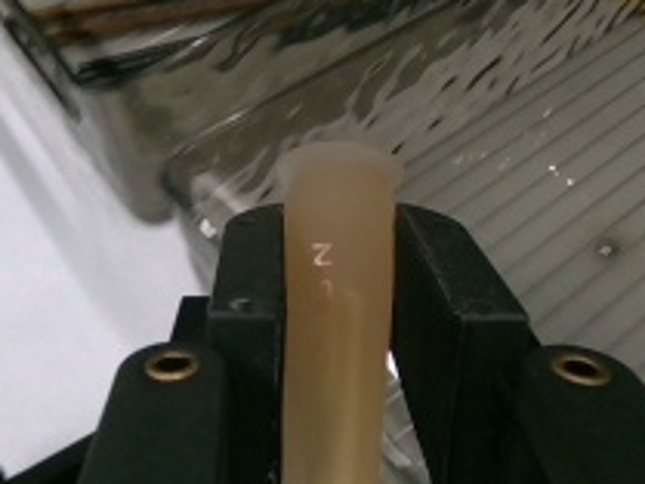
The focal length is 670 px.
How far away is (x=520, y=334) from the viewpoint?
72mm

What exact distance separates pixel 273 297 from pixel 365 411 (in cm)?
2.3

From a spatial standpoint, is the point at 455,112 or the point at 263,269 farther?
the point at 455,112

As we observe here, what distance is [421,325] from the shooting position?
0.083 metres

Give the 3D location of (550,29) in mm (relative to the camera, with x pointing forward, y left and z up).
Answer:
(272, -91, 85)

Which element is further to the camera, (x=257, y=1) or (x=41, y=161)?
(x=257, y=1)

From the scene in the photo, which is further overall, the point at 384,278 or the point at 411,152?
the point at 411,152

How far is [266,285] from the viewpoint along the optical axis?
0.078m

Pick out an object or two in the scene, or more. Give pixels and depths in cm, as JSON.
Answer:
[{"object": "tan tapered handle", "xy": [334, 303], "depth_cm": 8.4}]

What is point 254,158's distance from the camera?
0.664 ft

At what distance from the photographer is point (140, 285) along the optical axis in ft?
0.793

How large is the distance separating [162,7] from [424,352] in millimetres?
280

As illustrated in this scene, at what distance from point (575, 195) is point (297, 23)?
0.124 meters

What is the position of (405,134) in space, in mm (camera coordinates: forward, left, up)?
(255, -31, 41)

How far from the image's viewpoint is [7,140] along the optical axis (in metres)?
0.279

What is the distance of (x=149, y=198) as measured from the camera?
24.3 cm

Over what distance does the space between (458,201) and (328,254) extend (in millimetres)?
181

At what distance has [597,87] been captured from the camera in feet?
0.957
